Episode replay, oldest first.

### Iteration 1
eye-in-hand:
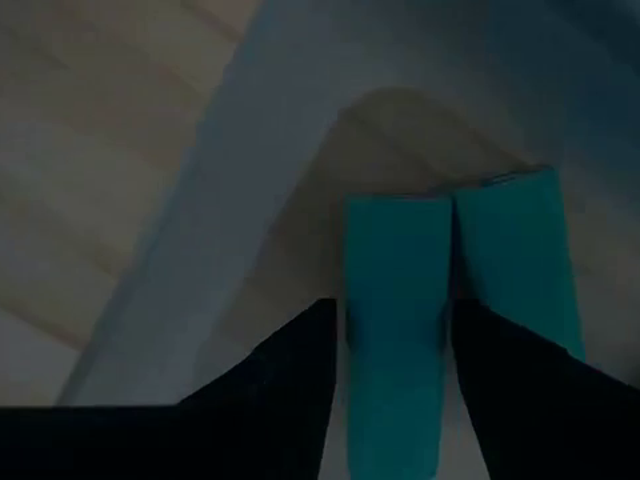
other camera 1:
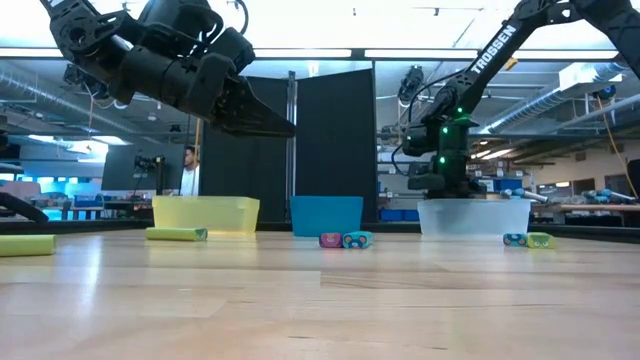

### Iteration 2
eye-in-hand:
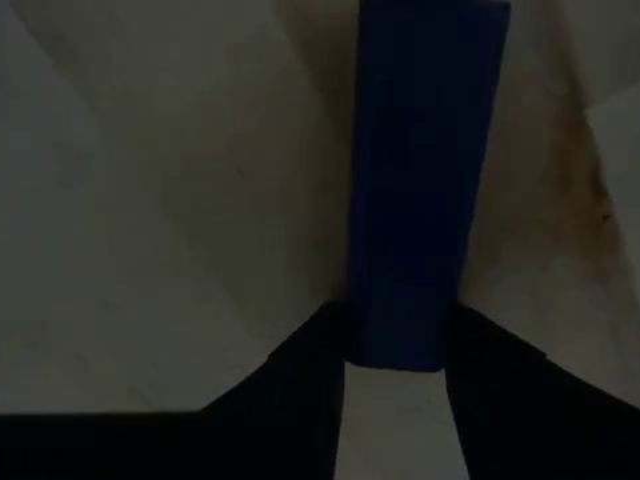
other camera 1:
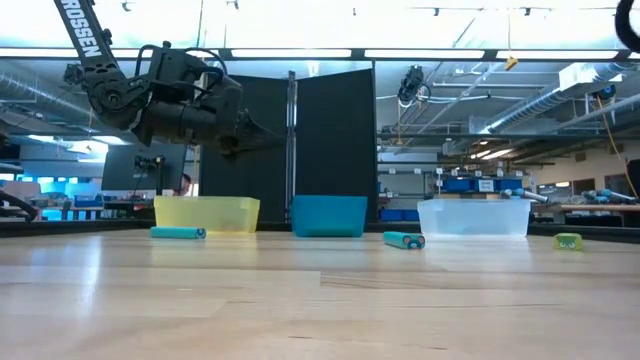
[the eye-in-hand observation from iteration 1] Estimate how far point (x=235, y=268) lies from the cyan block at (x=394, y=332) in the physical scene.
I'd say 5 cm.

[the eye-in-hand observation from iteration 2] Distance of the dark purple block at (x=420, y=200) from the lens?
Its depth is about 8 cm.

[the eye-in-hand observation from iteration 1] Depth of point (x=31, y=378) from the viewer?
14 cm from the camera.

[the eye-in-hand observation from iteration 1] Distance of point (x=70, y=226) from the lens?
Roughly 12 cm from the viewpoint.

